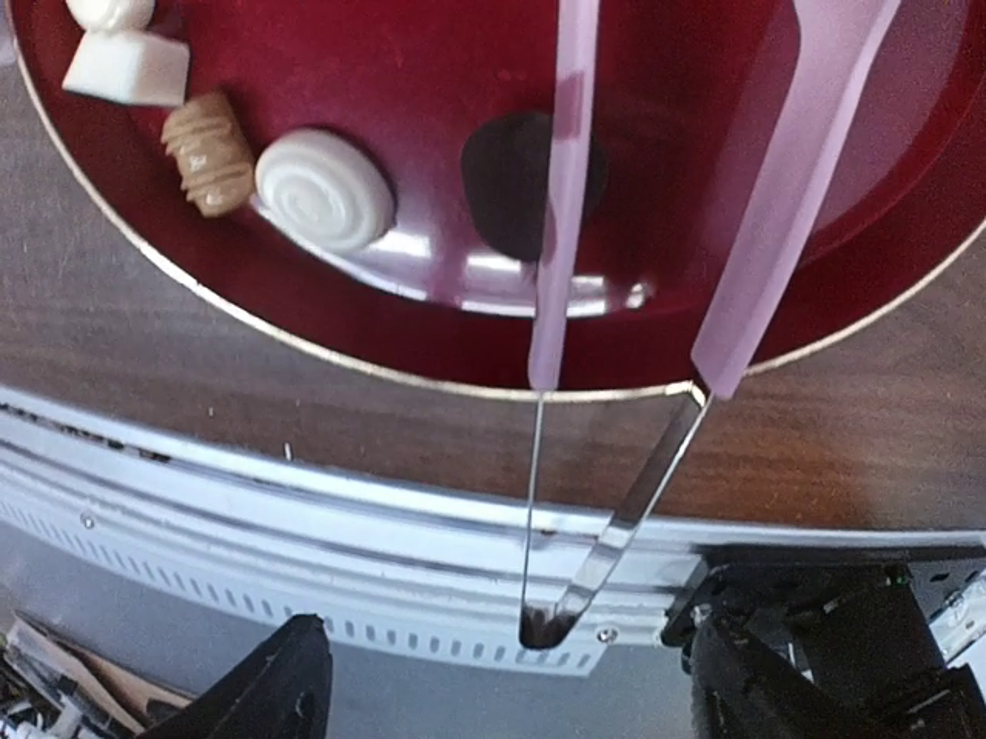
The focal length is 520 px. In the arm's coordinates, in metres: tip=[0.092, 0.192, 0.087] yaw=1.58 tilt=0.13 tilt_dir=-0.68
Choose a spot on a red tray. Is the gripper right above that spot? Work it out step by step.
Red tray: pixel (395, 76)
Where the gripper would land: (529, 408)
Offset right in the picture ≈ -0.032 m
Offset up in the picture ≈ 0.099 m
Picture right, in the arm's axes = (cos(yaw), sin(yaw)) = (cos(1.58), sin(1.58)) = (-0.009, 1.000)
Picture up, in the arm's axes = (-sin(yaw), cos(yaw)) = (-1.000, -0.009)
Move = offset right × picture right + offset up × picture up = -0.032 × (-0.009, 1.000) + 0.099 × (-1.000, -0.009) = (-0.099, -0.033) m
Goal = tip + move = (0.092, 0.192) + (-0.099, -0.033) = (-0.007, 0.159) m
Distance to move = √((-0.099)² + (-0.033)²) = 0.104 m
Lined up (within 0.02 m)? 0.104 ≥ 0.02, so no
